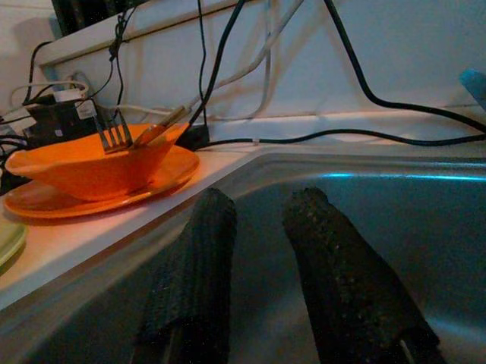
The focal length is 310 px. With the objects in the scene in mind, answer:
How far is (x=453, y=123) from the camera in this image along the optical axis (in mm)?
316

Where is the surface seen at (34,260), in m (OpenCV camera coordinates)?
(-0.168, 0.066, 0.242)

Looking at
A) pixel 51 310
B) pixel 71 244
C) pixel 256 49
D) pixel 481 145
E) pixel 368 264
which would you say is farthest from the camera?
pixel 256 49

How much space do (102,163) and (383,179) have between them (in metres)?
0.267

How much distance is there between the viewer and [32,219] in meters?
0.324

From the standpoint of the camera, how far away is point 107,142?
291 millimetres

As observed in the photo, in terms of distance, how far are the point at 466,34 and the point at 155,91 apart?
1.512 feet

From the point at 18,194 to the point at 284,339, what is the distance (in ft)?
1.137

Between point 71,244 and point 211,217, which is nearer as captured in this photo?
point 211,217

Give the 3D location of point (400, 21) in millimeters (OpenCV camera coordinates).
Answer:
(163, -162, 313)

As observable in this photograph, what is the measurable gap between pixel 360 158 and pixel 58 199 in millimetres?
342

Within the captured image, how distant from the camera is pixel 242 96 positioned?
1.520ft

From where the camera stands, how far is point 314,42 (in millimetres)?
371

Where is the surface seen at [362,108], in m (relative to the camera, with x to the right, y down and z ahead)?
(0.148, -0.086, 0.375)

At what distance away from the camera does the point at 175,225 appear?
10.54 inches

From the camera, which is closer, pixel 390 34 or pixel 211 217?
pixel 211 217

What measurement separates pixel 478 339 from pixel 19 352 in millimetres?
370

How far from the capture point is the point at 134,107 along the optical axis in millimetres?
596

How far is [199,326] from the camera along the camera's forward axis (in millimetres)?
57

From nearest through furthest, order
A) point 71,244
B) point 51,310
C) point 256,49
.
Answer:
point 51,310
point 71,244
point 256,49

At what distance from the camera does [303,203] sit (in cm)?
8.9

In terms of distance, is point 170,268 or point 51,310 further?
point 51,310

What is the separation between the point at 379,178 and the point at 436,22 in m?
0.164
